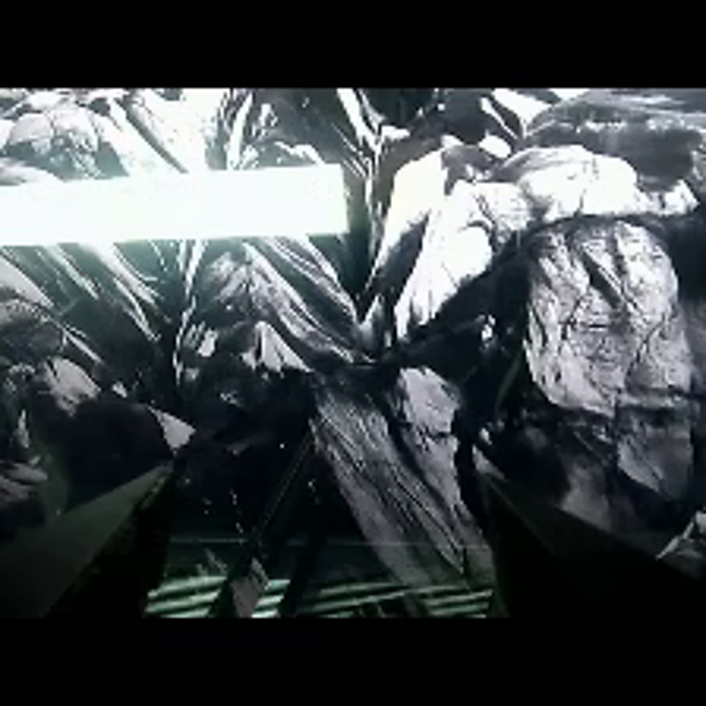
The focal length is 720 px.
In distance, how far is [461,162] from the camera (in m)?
0.273

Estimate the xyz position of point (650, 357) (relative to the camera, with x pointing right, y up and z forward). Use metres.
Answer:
(0.135, 0.014, 0.287)

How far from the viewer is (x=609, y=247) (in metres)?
0.272

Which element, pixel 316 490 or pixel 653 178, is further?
pixel 316 490

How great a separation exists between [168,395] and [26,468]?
103 millimetres

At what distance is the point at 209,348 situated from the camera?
0.338m

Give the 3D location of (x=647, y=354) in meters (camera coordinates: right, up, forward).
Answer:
(0.134, 0.015, 0.286)

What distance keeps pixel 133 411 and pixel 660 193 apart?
0.251 metres

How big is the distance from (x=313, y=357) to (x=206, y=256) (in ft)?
0.213

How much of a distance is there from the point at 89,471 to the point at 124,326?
0.297 ft

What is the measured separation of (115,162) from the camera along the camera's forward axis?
12.14 inches

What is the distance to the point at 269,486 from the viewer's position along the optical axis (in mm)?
365

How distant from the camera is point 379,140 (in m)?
0.277

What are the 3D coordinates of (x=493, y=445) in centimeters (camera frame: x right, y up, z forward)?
(8.2, -2.4, 32.2)

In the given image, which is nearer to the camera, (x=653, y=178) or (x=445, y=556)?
(x=653, y=178)

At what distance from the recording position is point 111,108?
0.977 feet

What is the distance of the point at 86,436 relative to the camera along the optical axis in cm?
37.9

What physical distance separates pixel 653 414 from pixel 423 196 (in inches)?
5.09

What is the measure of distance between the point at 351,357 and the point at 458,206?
8.0 cm

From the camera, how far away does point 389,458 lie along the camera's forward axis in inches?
13.35
